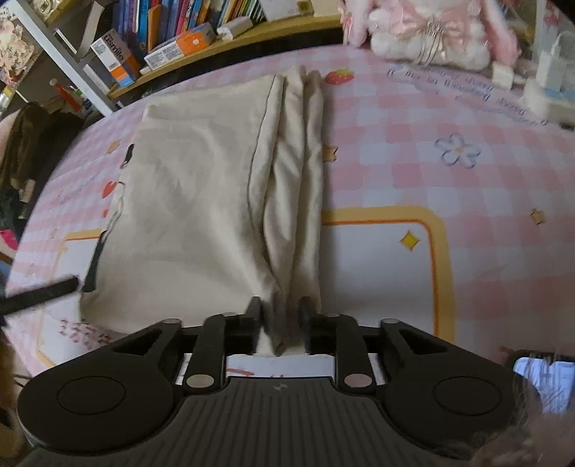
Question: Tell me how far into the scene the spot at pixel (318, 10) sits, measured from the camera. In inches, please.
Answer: The camera is 12.3 inches from the spot at pixel (318, 10).

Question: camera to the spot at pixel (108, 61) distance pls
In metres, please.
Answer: Close to 0.389 metres.

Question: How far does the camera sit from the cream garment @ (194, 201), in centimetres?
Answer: 23.1 centimetres from the camera.

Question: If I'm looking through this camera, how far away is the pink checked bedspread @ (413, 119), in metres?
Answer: Close to 0.219 metres.

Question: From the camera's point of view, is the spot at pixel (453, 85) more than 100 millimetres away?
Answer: yes

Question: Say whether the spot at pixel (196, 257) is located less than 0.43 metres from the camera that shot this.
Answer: yes

